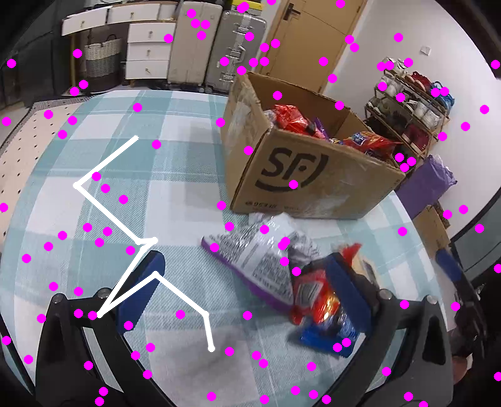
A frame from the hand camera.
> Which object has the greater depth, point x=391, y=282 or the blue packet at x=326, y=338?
Point x=391, y=282.
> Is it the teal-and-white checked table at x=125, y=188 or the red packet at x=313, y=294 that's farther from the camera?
The teal-and-white checked table.
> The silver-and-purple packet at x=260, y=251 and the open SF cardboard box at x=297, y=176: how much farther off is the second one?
1.0 inches.
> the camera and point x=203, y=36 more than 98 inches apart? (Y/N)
N.
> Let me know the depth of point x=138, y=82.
49.2 inches.
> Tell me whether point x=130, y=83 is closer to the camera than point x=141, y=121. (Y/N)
N.
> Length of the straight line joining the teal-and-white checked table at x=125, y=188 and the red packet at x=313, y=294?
8.0 inches.
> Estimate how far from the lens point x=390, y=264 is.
8.7 inches.
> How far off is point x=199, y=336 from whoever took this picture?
4.6 inches.
